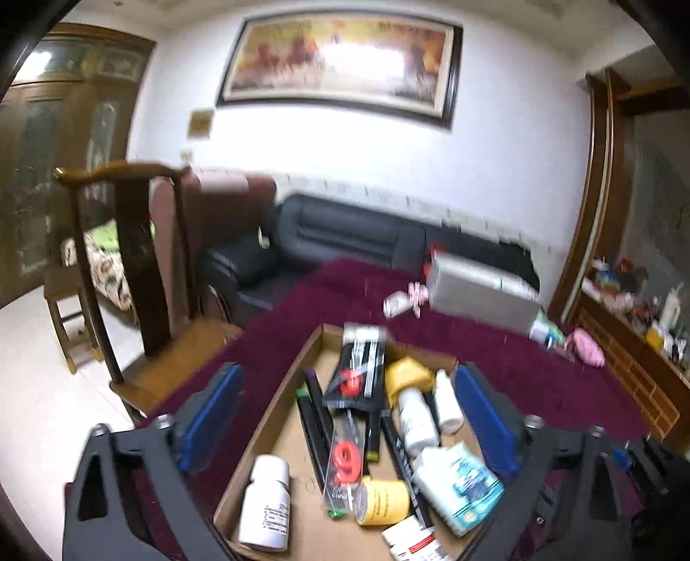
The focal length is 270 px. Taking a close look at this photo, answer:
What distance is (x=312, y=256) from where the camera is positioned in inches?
59.79

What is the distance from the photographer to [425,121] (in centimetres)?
144.1

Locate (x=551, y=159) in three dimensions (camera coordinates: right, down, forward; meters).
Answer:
(1.494, -0.965, 1.303)

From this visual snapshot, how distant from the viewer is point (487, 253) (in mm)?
1493

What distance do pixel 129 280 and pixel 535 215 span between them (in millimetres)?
2192

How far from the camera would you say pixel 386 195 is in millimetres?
1680

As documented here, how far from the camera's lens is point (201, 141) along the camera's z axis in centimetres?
174.6

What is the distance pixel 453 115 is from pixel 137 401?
2.098 meters

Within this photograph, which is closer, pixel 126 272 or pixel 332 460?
pixel 332 460

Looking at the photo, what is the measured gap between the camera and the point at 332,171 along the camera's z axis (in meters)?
1.686

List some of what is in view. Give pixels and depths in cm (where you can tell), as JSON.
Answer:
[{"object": "pink pouch", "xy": [587, 350]}, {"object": "wooden chair", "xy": [138, 259], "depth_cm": 49.2}, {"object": "white pill bottle", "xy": [265, 505], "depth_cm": 12.4}, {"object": "black packet", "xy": [358, 371], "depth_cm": 26.1}, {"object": "silver box", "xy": [483, 294], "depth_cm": 53.9}, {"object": "yellow jar", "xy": [384, 503], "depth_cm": 13.7}]

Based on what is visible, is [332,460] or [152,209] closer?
[332,460]

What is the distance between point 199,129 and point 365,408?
97.52 inches

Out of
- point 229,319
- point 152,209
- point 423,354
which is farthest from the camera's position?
point 229,319

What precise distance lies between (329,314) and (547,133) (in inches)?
81.48

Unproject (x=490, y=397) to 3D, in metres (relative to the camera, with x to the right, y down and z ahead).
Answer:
(0.055, 0.040, 0.084)

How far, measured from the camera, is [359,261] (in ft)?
2.529

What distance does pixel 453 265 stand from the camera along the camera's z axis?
698mm
